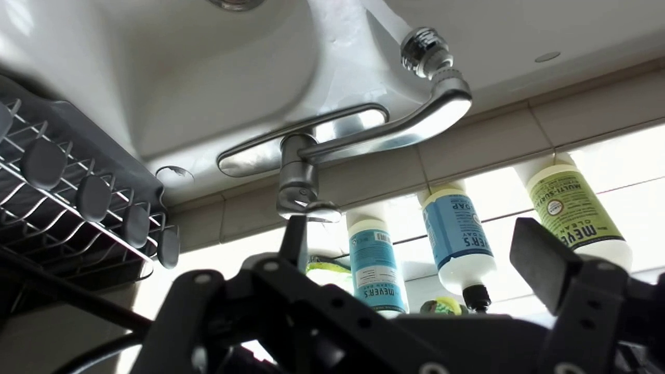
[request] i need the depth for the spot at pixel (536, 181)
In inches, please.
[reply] 18.9
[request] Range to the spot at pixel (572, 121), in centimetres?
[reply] 47.5
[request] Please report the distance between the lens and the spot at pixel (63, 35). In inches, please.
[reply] 18.9
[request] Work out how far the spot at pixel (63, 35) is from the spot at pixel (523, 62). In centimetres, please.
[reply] 58.2
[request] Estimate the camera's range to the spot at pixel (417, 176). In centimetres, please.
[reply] 50.5
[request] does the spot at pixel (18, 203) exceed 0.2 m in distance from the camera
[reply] yes
